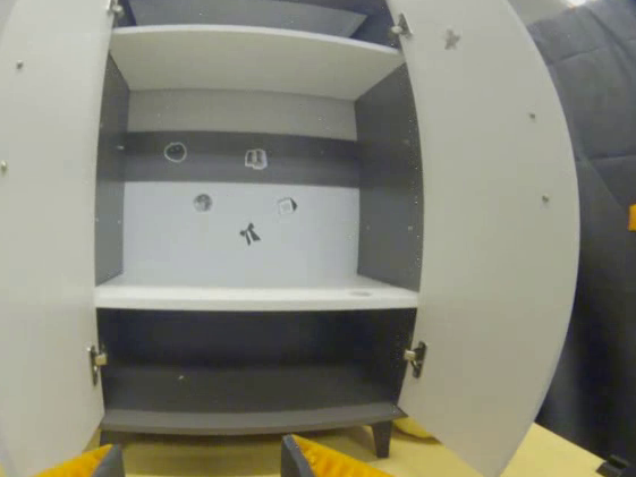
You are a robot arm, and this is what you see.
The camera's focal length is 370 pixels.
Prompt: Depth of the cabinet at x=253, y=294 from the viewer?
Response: The estimated depth of the cabinet at x=253, y=294 from the camera is 52cm.

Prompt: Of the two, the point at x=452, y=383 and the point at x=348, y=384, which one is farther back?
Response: Of the point at x=452, y=383 and the point at x=348, y=384, the one with the larger depth is the point at x=348, y=384.

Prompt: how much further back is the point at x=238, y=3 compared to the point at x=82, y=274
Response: From the camera, the point at x=238, y=3 is more distant than the point at x=82, y=274 by 23cm.

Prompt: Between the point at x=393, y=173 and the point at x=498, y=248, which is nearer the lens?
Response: Measured from the camera, the closer of the point at x=498, y=248 and the point at x=393, y=173 is the point at x=498, y=248.

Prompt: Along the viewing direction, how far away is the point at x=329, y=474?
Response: The z-distance from the camera to the point at x=329, y=474 is 11cm.

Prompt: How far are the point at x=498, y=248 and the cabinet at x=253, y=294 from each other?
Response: The direct distance between the point at x=498, y=248 and the cabinet at x=253, y=294 works out to 35cm.

